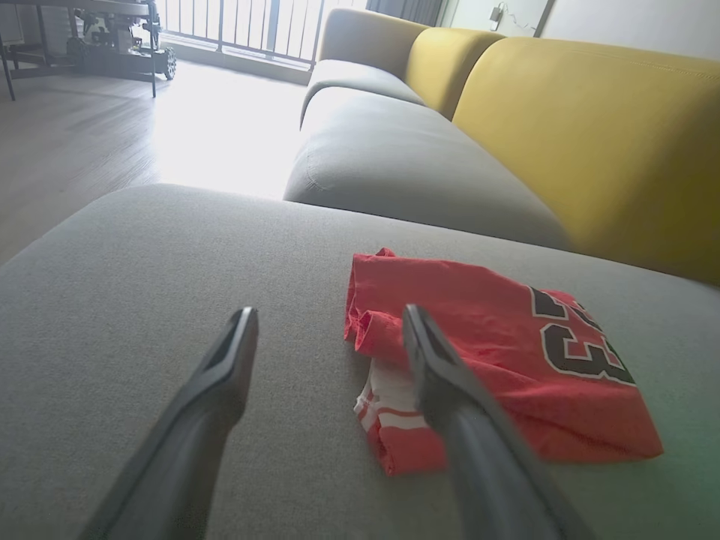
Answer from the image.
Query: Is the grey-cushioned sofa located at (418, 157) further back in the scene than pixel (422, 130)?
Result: no
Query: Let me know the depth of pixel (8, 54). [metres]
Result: Close to 1.922 metres.
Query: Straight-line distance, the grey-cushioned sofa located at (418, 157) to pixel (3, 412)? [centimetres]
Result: Roughly 78.0 centimetres in a straight line.
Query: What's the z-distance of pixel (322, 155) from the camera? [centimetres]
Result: That's 74.7 centimetres.
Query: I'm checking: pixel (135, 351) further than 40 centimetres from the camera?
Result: no
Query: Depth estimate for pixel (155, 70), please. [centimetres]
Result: I'd estimate 235.8 centimetres.
